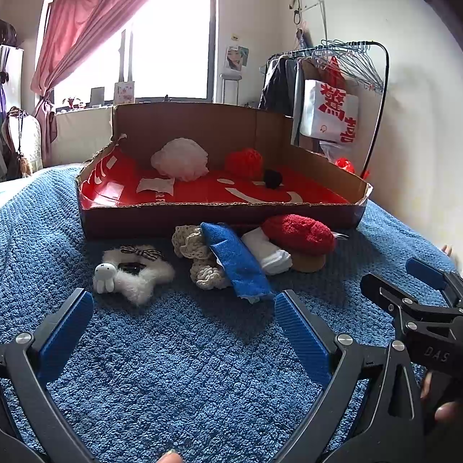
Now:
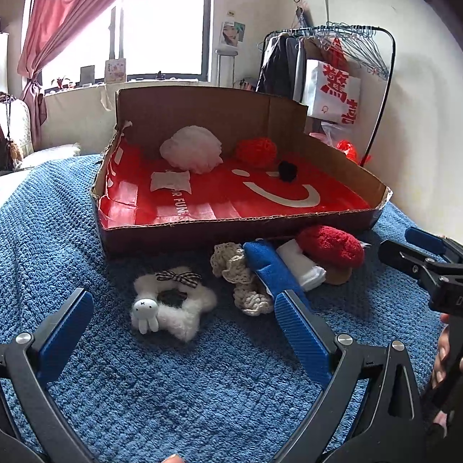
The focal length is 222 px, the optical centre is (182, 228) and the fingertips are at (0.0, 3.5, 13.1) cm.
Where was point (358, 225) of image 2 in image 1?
[338, 222]
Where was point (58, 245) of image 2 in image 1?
[48, 231]
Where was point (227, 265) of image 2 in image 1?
[185, 242]
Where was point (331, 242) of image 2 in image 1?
[295, 227]
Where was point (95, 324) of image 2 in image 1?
[63, 285]
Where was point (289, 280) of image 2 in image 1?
[247, 258]
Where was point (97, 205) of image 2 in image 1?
[79, 189]
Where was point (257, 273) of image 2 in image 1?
[212, 248]
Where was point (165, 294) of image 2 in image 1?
[127, 265]
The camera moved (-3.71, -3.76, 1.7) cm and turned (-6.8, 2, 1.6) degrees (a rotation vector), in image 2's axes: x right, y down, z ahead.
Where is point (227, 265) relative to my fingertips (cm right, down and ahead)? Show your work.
In image 1: (185, 242)
Lens distortion: small
With the camera's turn undone = (185, 242) rotated by (6.8, -2, -1.6) degrees = (177, 216)
Parallax in x = 177 - 227 = -50 px
Pixels from centre = 177 - 182 = -5 px
Depth = (focal length × move right - pixels from centre × move ahead) / parallax = (222 × (-3.71) - (-5) × 1.7) / (-50) = (-823.62 - (-8.5)) / (-50) = -815.12 / (-50) = 16.3 cm
Right of the camera = (x - centre x) × depth / focal length = (227 - 182) × 16.3 / 222 = 3.3 cm
Down from the camera = (y - centre y) × depth / focal length = (265 - 228) × 16.3 / 222 = 2.7 cm
Offset = (right, down, depth) - fingertips = (3.3, 2.7, 16.3) - (0.0, 3.5, 13.1) = (3.3, -0.8, 3.2) cm
If I closed now, would that point be between the fingertips? no
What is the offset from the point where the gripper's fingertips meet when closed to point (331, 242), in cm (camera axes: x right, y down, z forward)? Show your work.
In image 1: (295, 227)
Lens distortion: too large to triangulate
Depth ≈ 16.5 cm
Right of the camera ≈ 13.2 cm
Down from the camera ≈ 1.2 cm
Offset = (right, down, depth) - fingertips = (13.2, 1.2, 16.5) - (0.0, 3.5, 13.1) = (13.2, -2.3, 3.4) cm
If I closed now, would that point be between the fingertips? no
